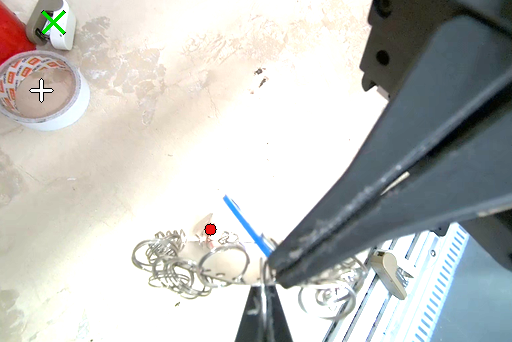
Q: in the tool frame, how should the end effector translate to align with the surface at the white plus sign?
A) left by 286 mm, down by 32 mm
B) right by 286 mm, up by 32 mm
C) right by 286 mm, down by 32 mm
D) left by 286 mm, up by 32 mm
D)
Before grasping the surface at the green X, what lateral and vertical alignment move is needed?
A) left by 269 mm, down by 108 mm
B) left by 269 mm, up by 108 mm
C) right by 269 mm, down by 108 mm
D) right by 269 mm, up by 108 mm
B)
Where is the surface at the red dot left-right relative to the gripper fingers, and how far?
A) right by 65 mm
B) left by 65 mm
B)
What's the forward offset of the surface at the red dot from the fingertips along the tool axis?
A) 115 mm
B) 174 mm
B)
